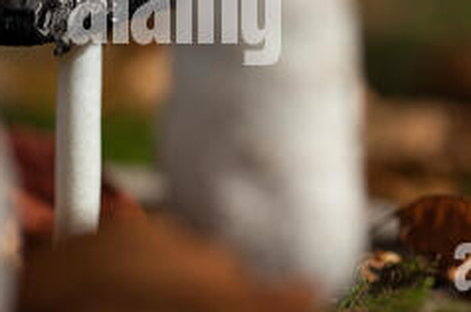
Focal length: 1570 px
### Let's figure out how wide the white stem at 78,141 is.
Roughly 0.013 meters

